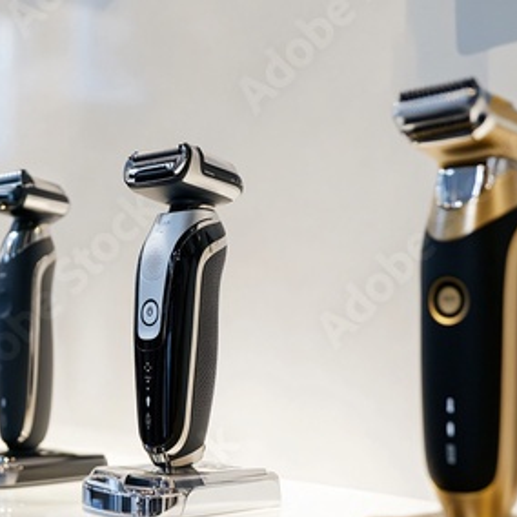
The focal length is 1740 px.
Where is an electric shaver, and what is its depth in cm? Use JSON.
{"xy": [179, 297], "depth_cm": 85.7}
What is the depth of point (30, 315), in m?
0.99
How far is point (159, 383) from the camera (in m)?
0.86
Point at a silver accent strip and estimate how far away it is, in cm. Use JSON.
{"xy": [193, 352], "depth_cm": 86.3}
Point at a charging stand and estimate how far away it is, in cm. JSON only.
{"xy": [179, 492], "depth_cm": 83.7}
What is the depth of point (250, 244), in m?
1.02
